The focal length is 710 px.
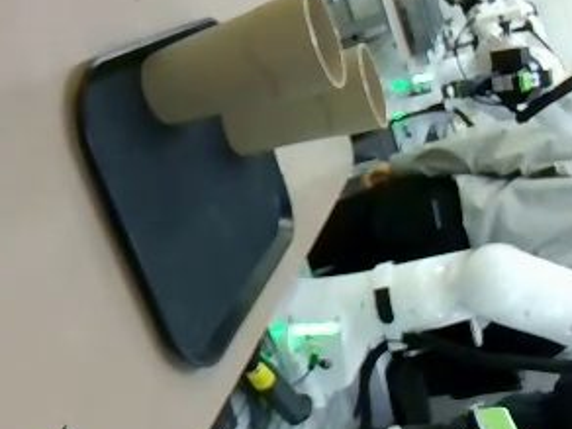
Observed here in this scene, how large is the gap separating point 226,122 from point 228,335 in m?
0.23

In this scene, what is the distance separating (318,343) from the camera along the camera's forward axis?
1.11 metres

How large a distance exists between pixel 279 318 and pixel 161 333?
0.58 metres

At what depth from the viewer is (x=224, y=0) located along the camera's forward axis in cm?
82.1

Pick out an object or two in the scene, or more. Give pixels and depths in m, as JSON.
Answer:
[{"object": "cups", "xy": [245, 57], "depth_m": 0.547}]

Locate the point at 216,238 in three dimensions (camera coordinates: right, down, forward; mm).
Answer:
(-64, 22, 662)

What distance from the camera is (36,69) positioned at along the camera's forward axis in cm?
46.4

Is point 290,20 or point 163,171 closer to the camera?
point 290,20

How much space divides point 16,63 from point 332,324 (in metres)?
0.75

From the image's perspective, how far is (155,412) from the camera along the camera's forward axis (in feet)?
1.67

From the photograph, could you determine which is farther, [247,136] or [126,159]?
[247,136]

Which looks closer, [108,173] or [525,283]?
[108,173]

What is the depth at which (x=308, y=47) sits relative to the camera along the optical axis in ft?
1.73

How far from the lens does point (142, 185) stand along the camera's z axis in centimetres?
56.2

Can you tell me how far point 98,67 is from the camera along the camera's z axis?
20.36 inches

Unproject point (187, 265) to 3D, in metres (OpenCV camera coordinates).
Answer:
(-0.083, 0.043, 0.597)

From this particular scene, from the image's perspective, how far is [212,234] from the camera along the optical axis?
657mm

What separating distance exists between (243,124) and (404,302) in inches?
18.85
